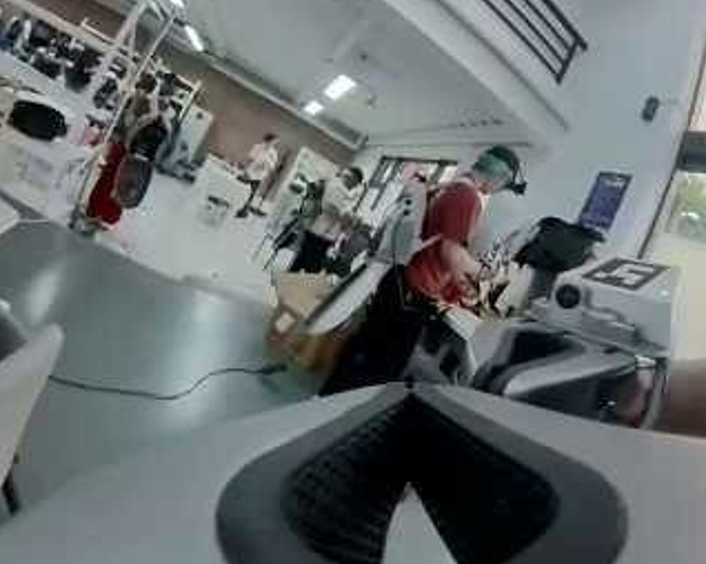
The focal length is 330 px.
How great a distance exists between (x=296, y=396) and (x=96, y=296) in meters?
1.146

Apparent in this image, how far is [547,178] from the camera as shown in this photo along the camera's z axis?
250.1cm

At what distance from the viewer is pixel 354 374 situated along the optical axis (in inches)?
62.33

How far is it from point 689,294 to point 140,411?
295.1 centimetres

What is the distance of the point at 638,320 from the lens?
0.570 ft

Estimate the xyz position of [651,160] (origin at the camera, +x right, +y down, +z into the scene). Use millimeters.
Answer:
(2060, -770, 1675)

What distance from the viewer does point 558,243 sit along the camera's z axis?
184.6cm

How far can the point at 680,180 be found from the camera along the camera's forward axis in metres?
1.679

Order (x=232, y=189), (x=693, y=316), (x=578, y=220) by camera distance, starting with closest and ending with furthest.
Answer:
(x=693, y=316)
(x=578, y=220)
(x=232, y=189)

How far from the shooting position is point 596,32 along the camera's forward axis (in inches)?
89.01

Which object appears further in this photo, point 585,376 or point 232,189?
point 232,189

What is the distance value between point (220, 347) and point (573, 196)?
2.661 meters

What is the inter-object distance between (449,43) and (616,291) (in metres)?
2.532

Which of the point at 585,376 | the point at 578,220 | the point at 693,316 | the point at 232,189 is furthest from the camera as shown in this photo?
the point at 232,189

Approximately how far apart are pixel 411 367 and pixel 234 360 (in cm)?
93.8

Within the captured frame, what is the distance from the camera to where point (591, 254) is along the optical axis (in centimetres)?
172.8

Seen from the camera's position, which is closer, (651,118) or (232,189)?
(651,118)

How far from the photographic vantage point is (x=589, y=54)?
2.303 m

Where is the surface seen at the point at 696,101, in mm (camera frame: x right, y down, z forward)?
(2652, -1308, 1547)

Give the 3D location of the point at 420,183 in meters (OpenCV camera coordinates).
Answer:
(0.288, -0.423, 1.376)

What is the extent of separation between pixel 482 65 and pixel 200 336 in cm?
267.8

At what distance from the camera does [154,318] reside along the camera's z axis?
5.676 feet

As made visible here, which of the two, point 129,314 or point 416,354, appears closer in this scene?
point 129,314
